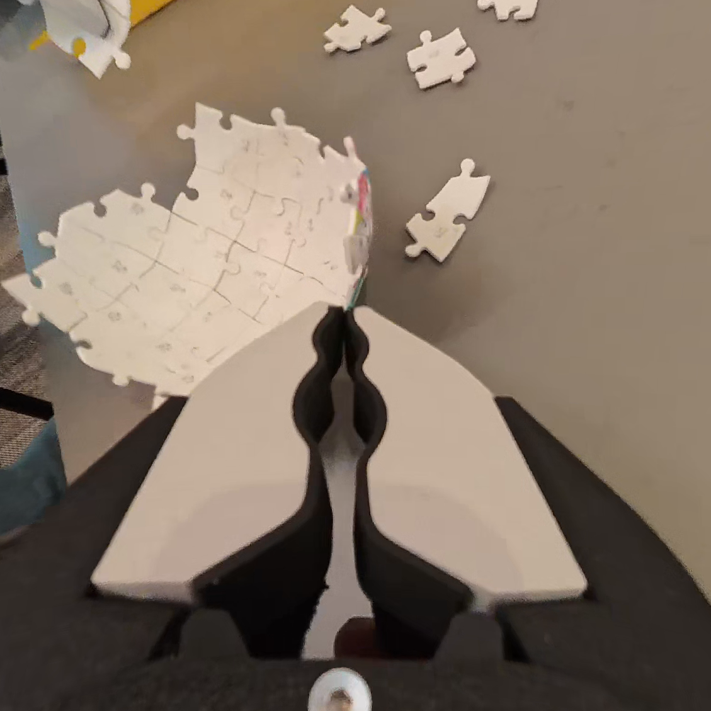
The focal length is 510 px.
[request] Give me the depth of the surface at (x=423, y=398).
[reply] 3.7 in
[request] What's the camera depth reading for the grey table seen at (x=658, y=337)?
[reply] 6.3 in
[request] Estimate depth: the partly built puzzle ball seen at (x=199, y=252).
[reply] 7.4 in
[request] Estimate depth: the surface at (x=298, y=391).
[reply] 3.7 in
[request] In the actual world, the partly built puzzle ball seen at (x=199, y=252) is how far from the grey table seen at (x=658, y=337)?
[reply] 6.2 in
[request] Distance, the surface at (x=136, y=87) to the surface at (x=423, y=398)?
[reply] 14.2 in
